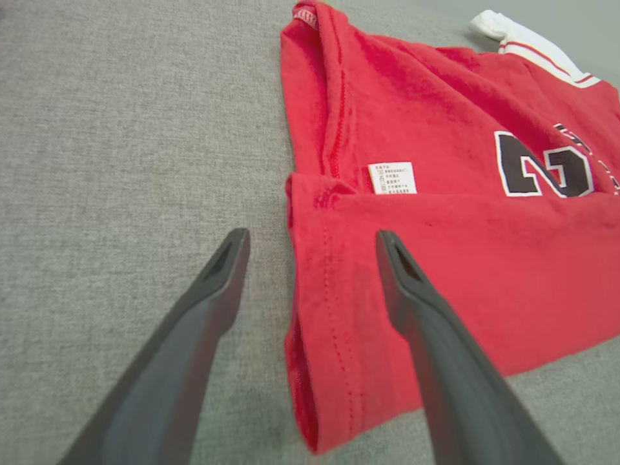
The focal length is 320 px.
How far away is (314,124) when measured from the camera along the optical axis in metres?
0.17

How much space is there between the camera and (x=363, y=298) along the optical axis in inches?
5.11

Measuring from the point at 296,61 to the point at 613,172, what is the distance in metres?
0.28

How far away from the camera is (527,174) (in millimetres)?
202

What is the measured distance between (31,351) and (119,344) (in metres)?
0.03

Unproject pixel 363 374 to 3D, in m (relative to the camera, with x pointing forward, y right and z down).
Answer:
(0.119, 0.020, 0.053)

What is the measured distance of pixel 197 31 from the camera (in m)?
0.18

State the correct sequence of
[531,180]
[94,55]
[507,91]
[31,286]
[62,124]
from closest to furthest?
[31,286] → [62,124] → [94,55] → [531,180] → [507,91]

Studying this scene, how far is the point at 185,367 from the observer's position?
0.214ft

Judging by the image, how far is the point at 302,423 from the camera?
0.11m

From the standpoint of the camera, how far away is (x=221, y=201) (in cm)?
13.8

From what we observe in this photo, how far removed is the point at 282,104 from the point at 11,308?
0.491 feet

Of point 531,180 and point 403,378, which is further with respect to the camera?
point 531,180

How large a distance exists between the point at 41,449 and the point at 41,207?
3.24 inches

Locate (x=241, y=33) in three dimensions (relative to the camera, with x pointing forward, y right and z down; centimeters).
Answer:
(19.3, -4.3, -12.8)

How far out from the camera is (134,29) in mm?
168

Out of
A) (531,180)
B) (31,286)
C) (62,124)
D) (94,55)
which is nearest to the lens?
(31,286)

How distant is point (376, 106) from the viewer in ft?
0.61

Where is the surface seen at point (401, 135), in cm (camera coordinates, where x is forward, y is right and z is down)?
(18.5, 5.4, -5.8)

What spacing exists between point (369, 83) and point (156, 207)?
0.477 ft

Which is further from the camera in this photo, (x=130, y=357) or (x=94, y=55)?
(x=94, y=55)

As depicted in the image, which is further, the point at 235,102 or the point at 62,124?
the point at 235,102

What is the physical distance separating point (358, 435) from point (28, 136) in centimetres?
18.0
